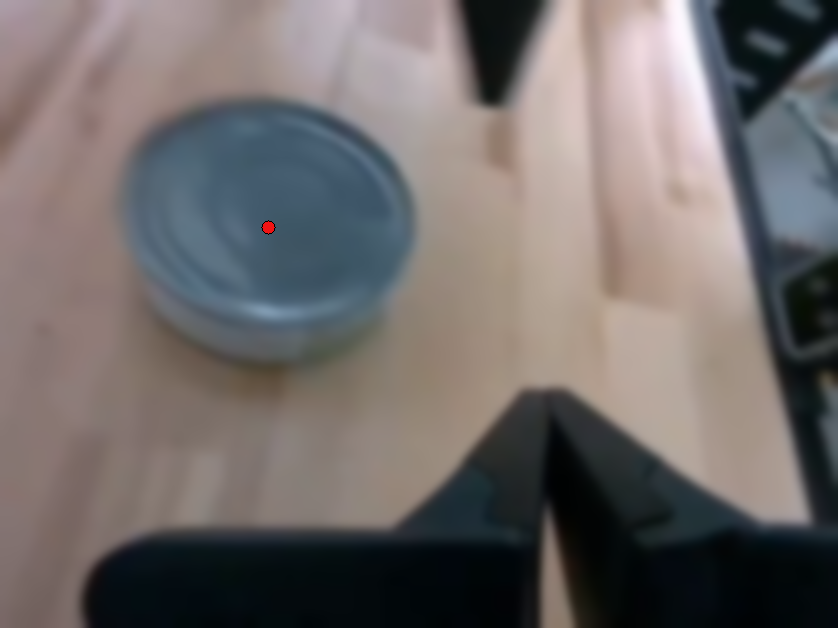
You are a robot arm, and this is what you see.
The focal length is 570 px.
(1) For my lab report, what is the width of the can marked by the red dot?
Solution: 8.2 cm.
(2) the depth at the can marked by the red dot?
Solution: 17.0 cm.
